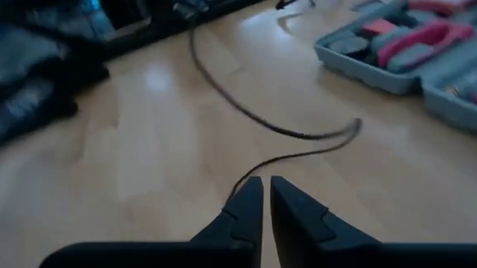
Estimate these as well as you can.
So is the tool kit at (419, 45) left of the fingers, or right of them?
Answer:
right
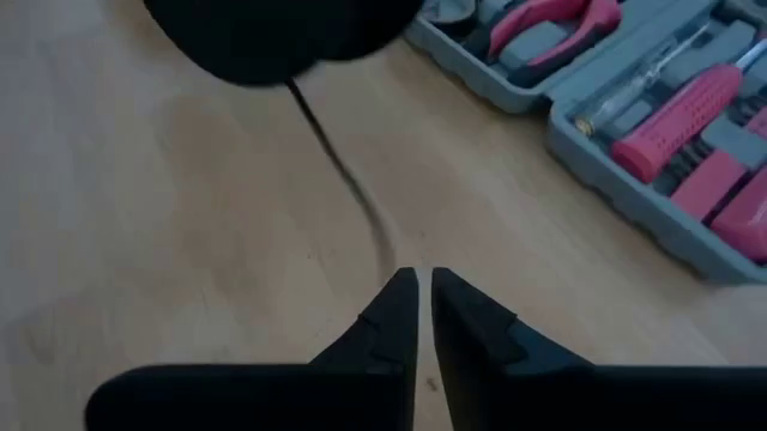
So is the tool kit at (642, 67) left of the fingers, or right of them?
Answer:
right
